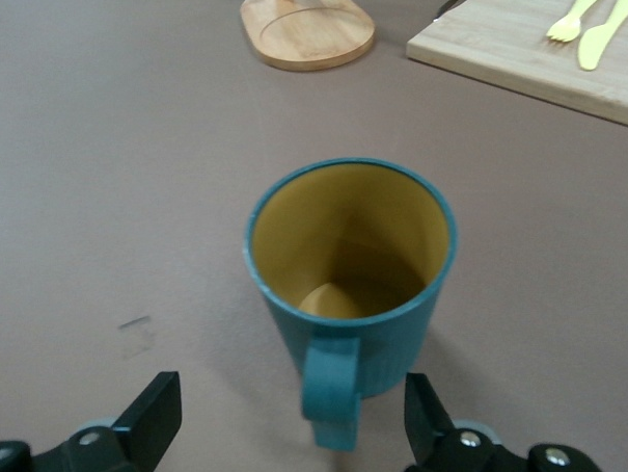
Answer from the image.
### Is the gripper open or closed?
Open

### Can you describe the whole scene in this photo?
A blue mug with a yellow inside stands on a plain greyish-brown surface, with its handle facing the camera. Behind it are a rounded wooden piece and a wooden board holding a pale yellow fork and knife. Two black gripper fingers reach in from the bottom edge.

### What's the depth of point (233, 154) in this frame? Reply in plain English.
The camera is separated from point (233, 154) by 0.350 meters.

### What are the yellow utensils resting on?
A wooden board

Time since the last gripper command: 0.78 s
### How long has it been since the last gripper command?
It has been 0.78 s since the last gripper command.

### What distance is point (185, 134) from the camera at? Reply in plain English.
The depth of point (185, 134) is 0.376 meters.

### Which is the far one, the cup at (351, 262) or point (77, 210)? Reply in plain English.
Of the cup at (351, 262) and point (77, 210), the one sitting further away is point (77, 210).

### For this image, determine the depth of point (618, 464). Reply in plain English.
The image puts point (618, 464) at a depth of 0.180 meters.

